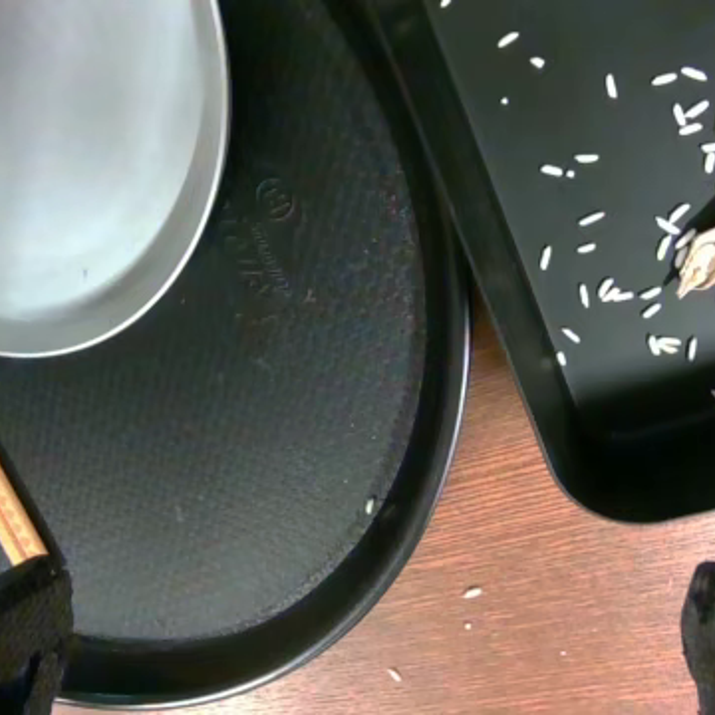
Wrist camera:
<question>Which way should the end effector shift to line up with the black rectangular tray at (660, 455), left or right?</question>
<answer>I'm going with right.</answer>
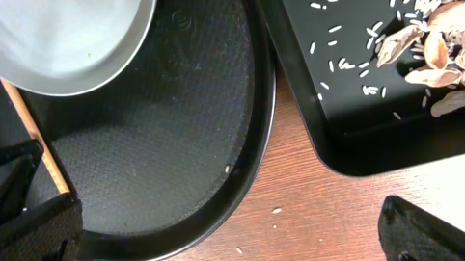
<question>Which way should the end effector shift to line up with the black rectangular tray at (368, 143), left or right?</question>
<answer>I'm going with right.</answer>
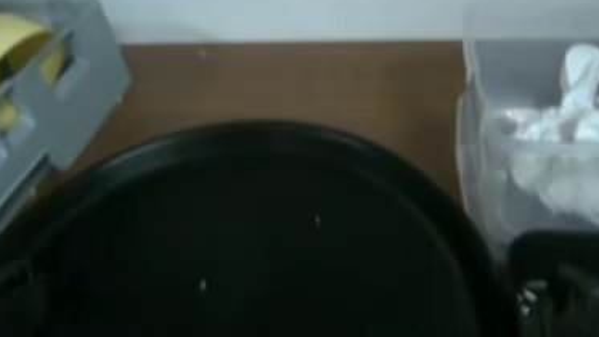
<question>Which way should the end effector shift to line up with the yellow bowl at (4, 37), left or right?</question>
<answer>I'm going with left.</answer>
